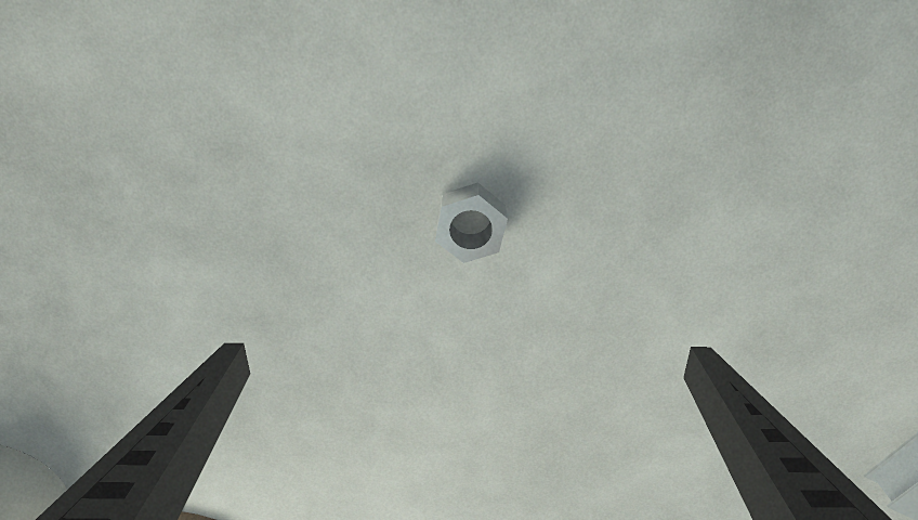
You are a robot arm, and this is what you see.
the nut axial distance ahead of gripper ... 5.9 cm
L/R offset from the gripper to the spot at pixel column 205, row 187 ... Left by 7.8 cm
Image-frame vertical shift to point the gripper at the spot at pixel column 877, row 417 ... Down
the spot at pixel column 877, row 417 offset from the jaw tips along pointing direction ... 6.6 cm
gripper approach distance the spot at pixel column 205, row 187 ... 6.4 cm
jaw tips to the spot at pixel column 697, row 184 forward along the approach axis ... 6.5 cm
